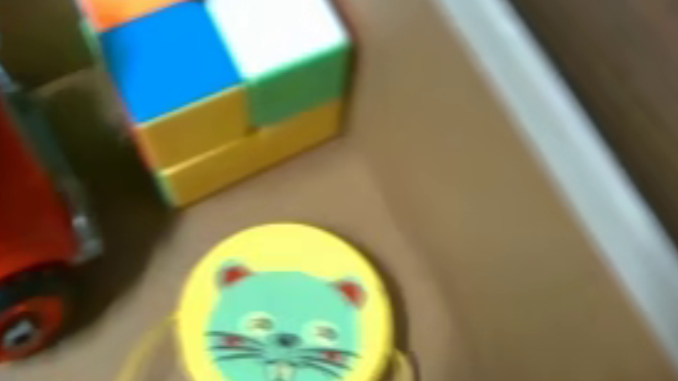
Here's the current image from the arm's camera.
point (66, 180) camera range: 170 millimetres
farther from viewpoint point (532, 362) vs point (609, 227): Point (532, 362)
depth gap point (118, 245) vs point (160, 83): 34 millimetres
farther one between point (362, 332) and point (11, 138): Point (362, 332)
